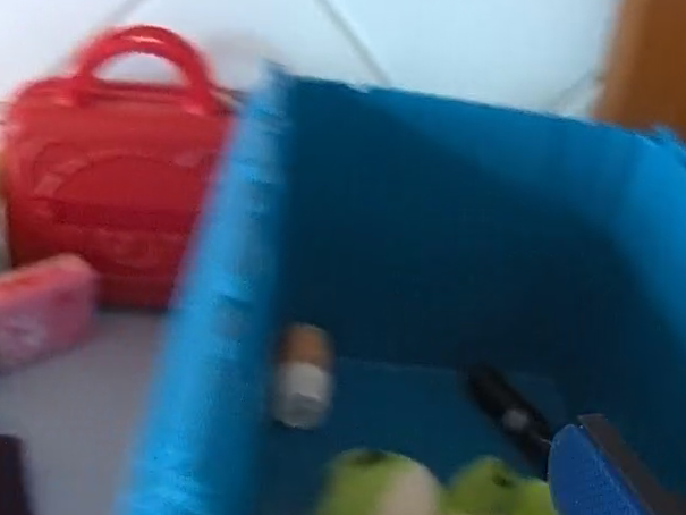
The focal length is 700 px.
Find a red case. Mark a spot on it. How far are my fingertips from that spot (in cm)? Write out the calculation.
Where the fingertips would meet: at (269, 406), depth ~ 12.9 cm
Red case: at (103, 163), depth ~ 67.8 cm
Ahead = object depth - fingertip depth = 67.8 - 12.9 = 54.9 cm
Right of the fingertips ~ -15.8 cm
Down from the fingertips ~ -8.6 cm
Total distance = sqrt(ahead**2 + right**2 + down**2) = sqrt(54.9**2 + (-15.8)**2 + (-8.6)**2) = 57.8 cm
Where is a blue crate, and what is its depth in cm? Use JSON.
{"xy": [443, 235], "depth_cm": 67.2}
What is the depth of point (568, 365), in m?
0.69
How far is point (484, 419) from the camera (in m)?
0.66
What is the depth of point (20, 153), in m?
0.67
